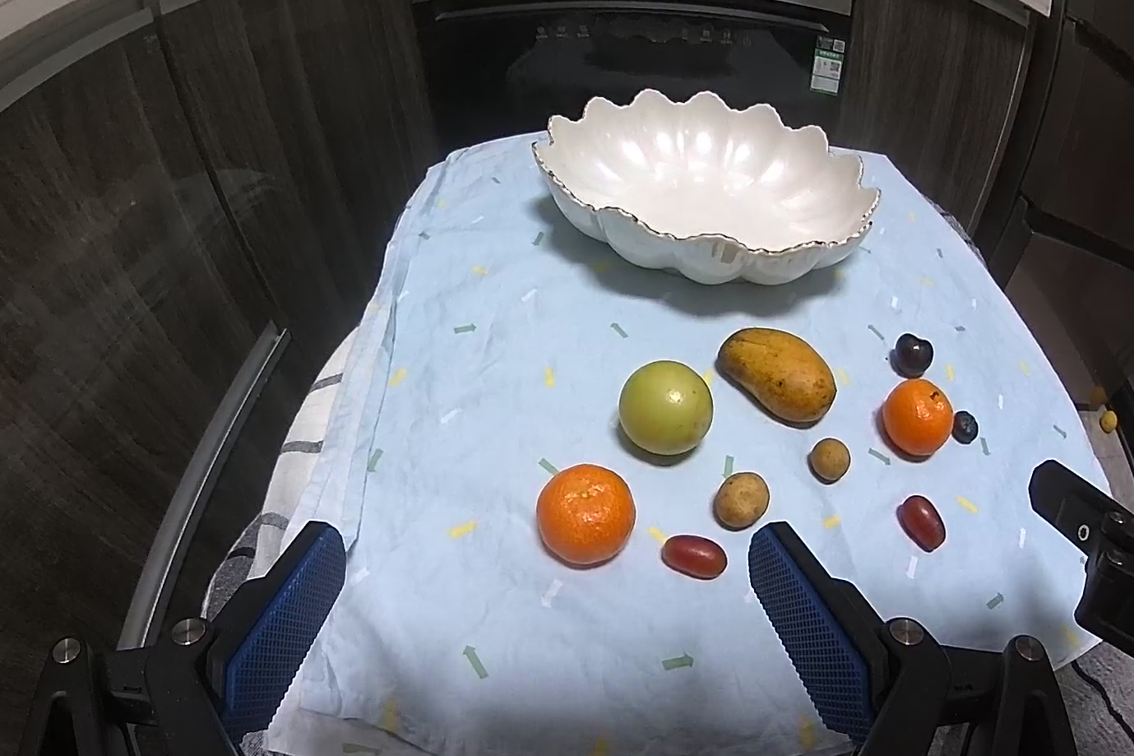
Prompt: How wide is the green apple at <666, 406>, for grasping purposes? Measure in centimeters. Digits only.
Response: 4.7

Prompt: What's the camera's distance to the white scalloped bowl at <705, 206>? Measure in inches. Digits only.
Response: 16.4

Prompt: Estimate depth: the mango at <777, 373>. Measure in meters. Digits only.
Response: 0.259

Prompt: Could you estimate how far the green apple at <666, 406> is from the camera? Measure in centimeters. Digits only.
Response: 23.7

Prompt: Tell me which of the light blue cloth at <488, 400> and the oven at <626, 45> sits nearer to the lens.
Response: light blue cloth

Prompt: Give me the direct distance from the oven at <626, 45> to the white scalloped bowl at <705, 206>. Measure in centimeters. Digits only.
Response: 31.0

